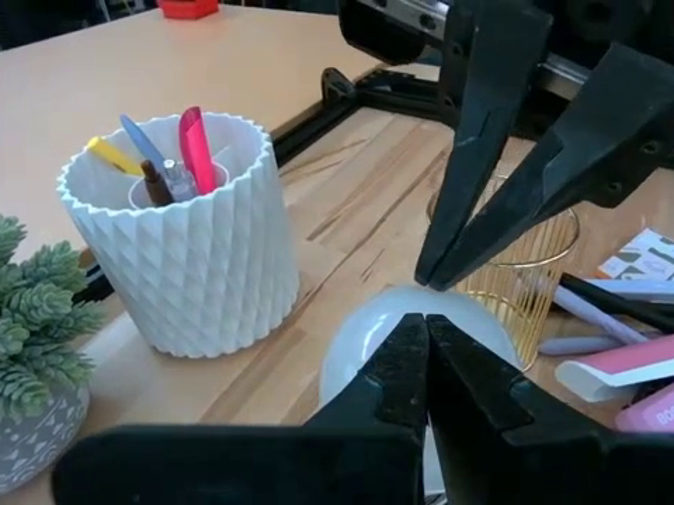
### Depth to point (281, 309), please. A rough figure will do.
315 mm

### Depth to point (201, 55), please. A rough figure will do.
807 mm

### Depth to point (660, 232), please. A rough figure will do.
367 mm

